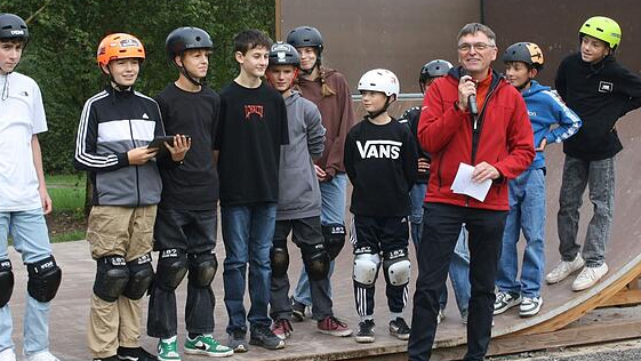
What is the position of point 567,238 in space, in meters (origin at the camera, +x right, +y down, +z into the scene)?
(1.63, 0.38, 6.48)

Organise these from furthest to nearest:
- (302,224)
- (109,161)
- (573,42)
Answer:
(573,42)
(302,224)
(109,161)

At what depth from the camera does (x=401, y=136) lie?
17.5 ft

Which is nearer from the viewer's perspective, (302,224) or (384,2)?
(302,224)

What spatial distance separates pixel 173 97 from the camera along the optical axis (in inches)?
190

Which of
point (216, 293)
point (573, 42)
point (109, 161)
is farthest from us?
point (573, 42)

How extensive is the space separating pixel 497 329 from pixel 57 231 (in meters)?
9.58

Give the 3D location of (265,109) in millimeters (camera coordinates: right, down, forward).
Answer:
(-286, -373, 5095)

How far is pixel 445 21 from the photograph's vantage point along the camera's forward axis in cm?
1108

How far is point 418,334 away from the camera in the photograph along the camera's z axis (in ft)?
16.5

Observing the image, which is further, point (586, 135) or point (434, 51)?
point (434, 51)

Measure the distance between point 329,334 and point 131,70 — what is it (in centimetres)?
192

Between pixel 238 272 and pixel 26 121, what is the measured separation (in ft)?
4.36

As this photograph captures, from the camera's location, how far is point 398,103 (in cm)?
952

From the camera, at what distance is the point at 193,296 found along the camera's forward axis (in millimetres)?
5007

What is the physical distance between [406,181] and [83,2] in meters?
9.91

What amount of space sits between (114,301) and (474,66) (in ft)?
6.93

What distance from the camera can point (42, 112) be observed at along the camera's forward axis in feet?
15.7

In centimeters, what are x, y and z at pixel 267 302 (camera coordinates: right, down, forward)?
(-29, 66, 530)

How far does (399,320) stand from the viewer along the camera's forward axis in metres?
5.53

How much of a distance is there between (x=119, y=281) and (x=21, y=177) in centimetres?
66

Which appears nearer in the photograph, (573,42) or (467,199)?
(467,199)

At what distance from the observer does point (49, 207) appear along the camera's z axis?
4.69 metres
